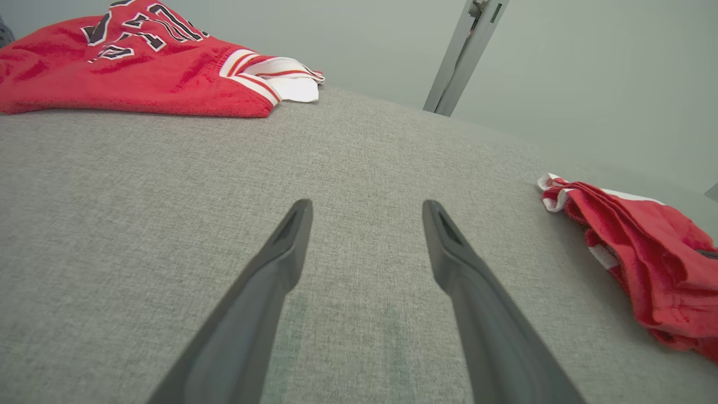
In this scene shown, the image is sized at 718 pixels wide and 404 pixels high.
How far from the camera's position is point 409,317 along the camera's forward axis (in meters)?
0.145

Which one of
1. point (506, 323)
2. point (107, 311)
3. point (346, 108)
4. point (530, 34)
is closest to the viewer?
point (506, 323)

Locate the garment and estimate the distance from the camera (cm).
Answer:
(645, 252), 16.4 cm

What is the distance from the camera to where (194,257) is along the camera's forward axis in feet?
0.463

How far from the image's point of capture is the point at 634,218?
0.573 feet

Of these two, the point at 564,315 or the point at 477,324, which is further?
the point at 564,315

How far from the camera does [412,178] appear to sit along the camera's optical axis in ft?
0.757

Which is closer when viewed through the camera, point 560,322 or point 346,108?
point 560,322

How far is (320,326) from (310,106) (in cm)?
22.2

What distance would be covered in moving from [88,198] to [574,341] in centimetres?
29.6

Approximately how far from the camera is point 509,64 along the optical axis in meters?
0.599

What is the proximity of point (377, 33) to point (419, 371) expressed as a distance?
604 mm

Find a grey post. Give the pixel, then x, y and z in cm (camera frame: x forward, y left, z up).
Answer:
[465,50], at (58.8, -23.1, 31.1)

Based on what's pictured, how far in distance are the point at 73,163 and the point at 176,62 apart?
0.429ft

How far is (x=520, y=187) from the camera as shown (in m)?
0.262

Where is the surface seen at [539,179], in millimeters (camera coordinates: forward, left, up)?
(274, -182, 13)

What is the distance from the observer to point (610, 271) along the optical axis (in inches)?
8.02

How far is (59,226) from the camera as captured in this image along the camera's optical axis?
13.5 centimetres

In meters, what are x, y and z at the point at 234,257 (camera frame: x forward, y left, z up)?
(0.146, 0.067, -0.035)
